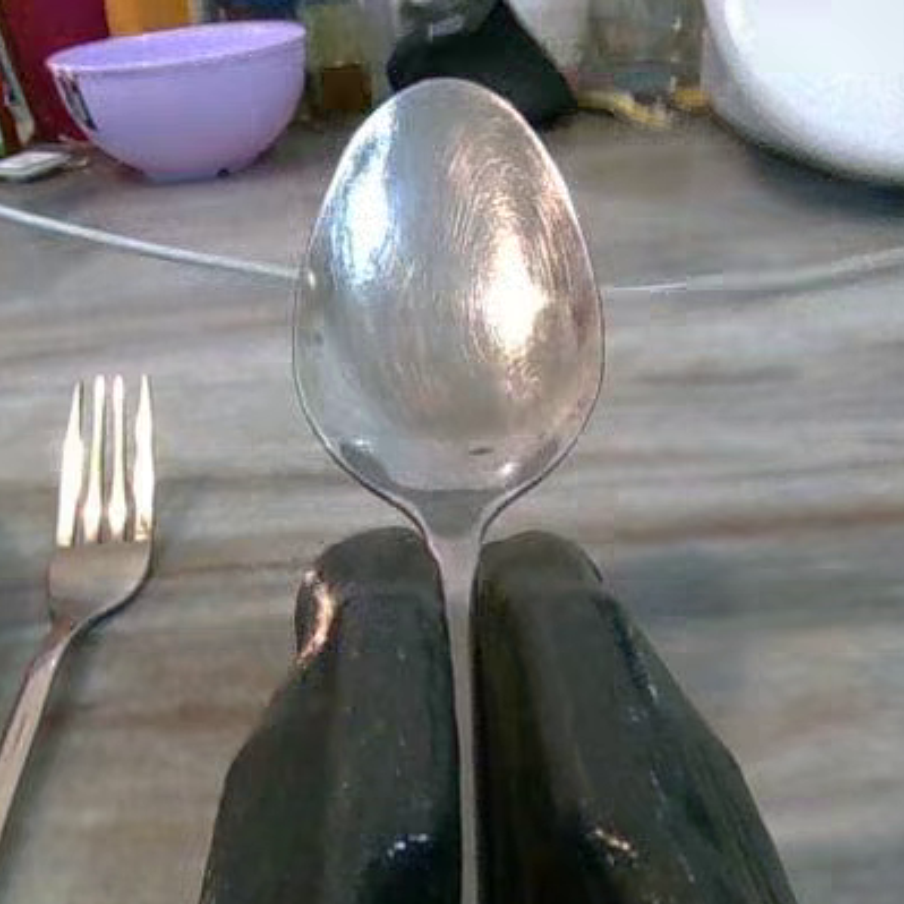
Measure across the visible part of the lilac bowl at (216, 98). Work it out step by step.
Actual span ≈ 11.8 cm
Edges: (77, 119), (303, 86)
Span in pixels = √((303 - 77)² + (119 - 86)²) = 228 px
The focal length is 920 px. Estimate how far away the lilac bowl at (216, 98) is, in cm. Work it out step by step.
Distance from the camera = focal length × actual span / span in pixels = 920 × 11.8 / 228 = 47.6 cm
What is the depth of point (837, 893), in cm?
12.5
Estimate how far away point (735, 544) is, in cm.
19.0
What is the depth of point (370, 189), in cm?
12.7
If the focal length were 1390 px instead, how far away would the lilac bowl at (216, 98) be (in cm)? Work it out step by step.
Distance from the camera = focal length × actual span / span in pixels = 1390 × 11.8 / 228 = 71.9 cm
